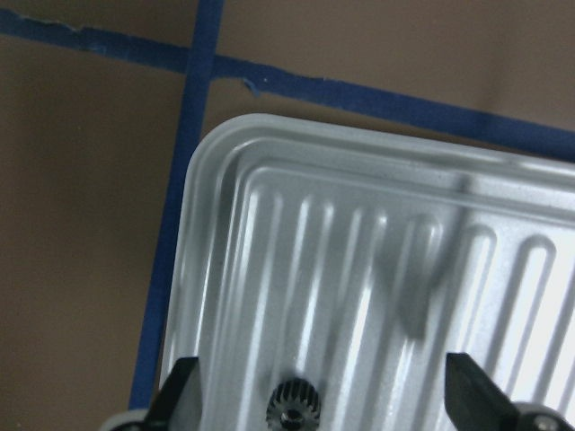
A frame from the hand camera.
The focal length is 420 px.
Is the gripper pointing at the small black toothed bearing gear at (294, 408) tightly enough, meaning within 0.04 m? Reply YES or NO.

YES

